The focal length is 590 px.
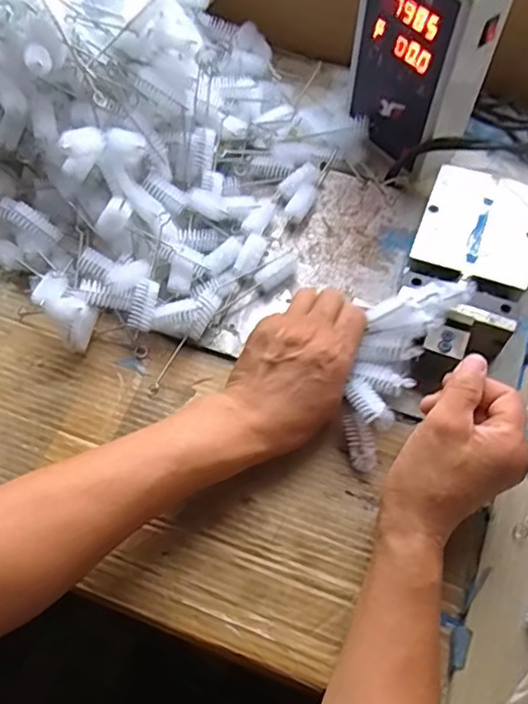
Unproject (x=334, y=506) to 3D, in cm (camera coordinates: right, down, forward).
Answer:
(5.3, 11.7, 44.0)

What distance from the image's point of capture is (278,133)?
59.8cm

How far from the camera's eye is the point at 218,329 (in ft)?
1.67

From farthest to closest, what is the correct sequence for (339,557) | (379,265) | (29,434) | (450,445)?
1. (379,265)
2. (29,434)
3. (339,557)
4. (450,445)

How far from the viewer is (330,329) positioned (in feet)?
1.45

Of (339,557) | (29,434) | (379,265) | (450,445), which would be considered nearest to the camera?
(450,445)

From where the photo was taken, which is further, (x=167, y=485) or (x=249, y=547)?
(x=249, y=547)

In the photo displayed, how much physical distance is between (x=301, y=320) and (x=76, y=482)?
0.20 meters

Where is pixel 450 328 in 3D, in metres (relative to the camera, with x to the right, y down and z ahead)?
(0.144, -0.017, 0.466)

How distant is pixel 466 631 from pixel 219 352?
0.28 meters

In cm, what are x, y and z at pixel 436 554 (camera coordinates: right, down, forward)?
(10.9, 12.8, 36.5)

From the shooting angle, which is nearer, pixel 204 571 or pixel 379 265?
pixel 204 571

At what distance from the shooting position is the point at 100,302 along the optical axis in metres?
0.49

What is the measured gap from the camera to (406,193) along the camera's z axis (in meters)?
0.59

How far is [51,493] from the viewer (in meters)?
0.34

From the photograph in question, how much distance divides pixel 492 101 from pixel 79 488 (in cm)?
52.3

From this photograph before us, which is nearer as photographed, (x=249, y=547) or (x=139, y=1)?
(x=249, y=547)

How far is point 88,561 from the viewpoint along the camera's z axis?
0.35 meters

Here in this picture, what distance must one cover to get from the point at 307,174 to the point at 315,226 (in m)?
0.05

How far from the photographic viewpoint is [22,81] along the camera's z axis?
1.713 ft

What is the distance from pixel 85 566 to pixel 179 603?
3.31 inches

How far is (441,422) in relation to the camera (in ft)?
1.25

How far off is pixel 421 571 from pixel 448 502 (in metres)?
0.05
